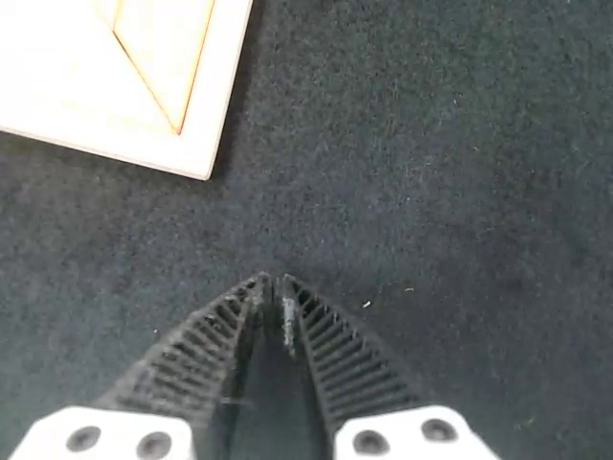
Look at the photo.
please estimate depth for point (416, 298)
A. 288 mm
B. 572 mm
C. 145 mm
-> C. 145 mm
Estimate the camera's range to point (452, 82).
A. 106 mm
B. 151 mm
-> B. 151 mm
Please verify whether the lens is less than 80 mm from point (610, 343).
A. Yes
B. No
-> B. No
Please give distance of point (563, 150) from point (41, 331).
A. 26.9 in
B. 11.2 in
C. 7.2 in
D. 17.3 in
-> C. 7.2 in
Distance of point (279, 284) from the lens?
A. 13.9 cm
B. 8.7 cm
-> A. 13.9 cm
